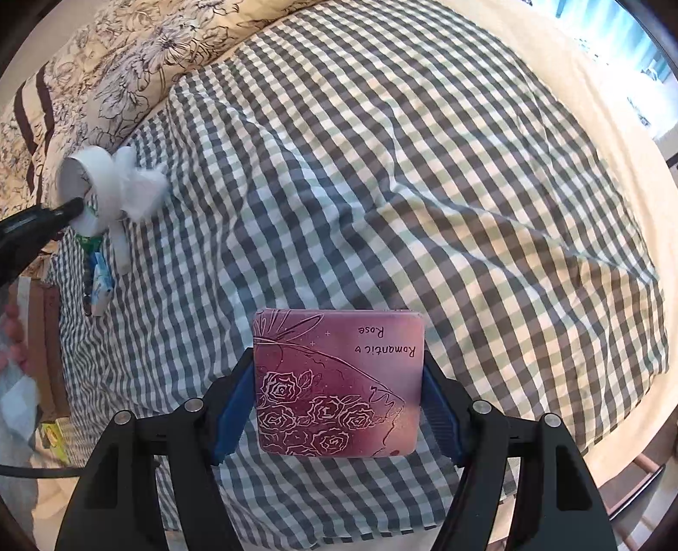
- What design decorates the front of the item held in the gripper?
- It has pale outlined roses and curving stems, along with some lettering.
- For this image, determine the depth of the sheet located at x=424, y=167. Use inches.
- About 6.4 inches.
- Depth reading at the spot at pixel x=539, y=434? Use inches.
- About 2.1 inches.
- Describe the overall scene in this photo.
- A black gripper with blue inner pads holds a pinkish-purple, rose-decorated item above a dark and white checkered cloth. At the left are a white object with a ring-shaped part, part of another black device, and a brown box-like object near a person's hand. A cream fabric with dark floral line drawings is at the upper left.
- How far away from the viewer does the purple tin located at x=339, y=382 sit? Use inches.
- About 3.8 inches.
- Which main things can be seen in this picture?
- There is a black gripper, a pinkish-purple item with roses, a checkered cloth, a floral fabric, a white object with a ring-shaped part, a brown box-like object and part of a person's hand.
